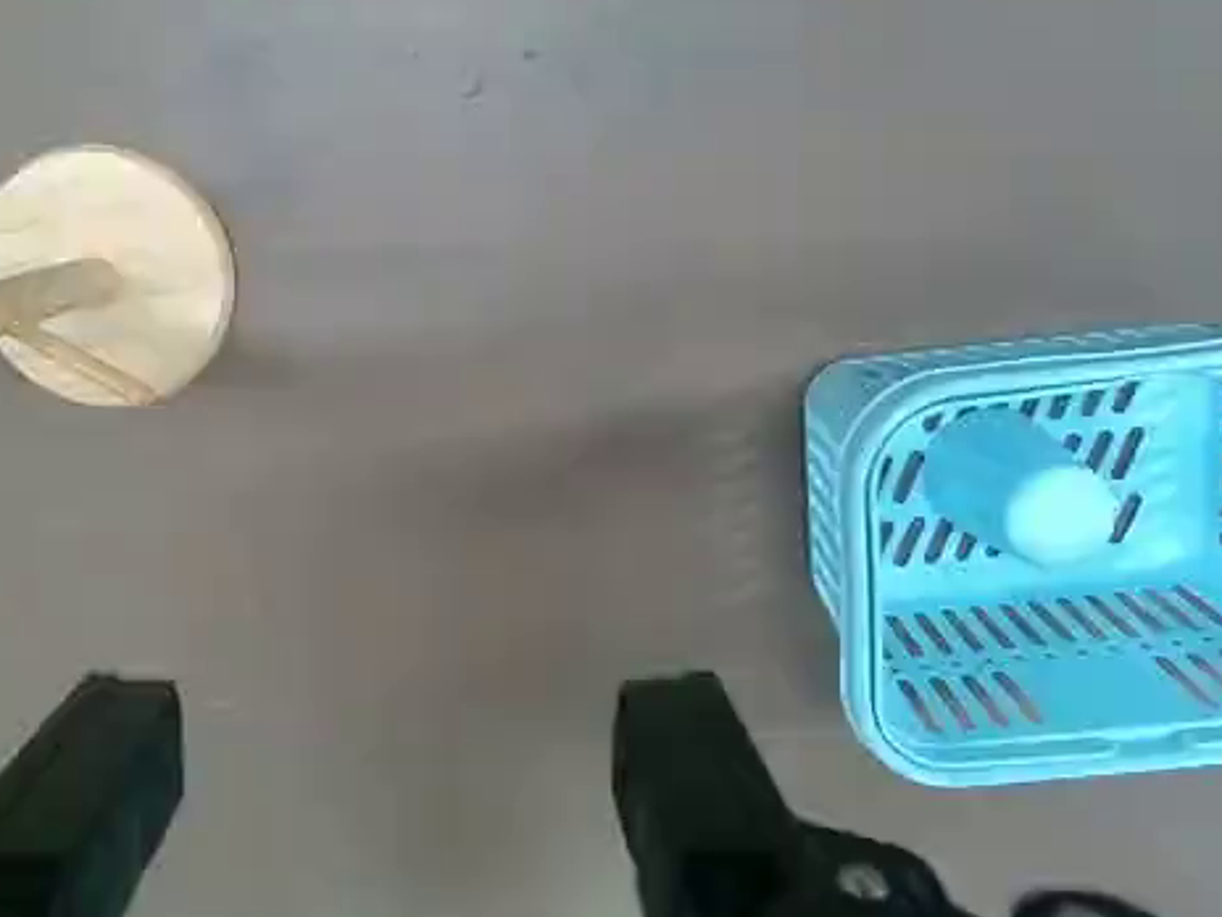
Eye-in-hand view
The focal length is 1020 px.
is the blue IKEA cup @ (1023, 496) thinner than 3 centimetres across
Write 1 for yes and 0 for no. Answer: 0
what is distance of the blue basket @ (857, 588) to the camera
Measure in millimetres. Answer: It's roughly 468 millimetres from the lens.
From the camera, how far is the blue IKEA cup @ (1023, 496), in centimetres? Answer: About 51.5 centimetres from the camera.
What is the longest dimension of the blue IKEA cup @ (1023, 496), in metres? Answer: About 0.107 metres.
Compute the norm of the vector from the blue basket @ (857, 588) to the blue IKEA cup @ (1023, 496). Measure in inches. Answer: Best guess: 4.7 inches.
